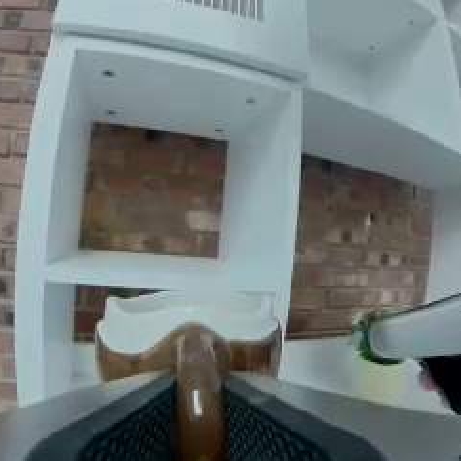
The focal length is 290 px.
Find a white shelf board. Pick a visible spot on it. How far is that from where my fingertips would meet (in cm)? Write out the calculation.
Where the fingertips would meet: at (218, 370), depth ≈ 11.0 cm
White shelf board: at (100, 269), depth ≈ 27.0 cm
Ahead = object depth − fingertip depth = 27.0 − 11.0 = 16.0 cm
Right of the fingertips ≈ -10.4 cm
Down from the fingertips ≈ -2.3 cm
Straight-line distance = √(ahead² + right² + down²) = √(16.0² + (-10.4)² + (-2.3)²) = 19.2 cm
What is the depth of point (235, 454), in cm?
8.6
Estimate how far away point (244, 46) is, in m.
0.289
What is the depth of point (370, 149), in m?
0.513
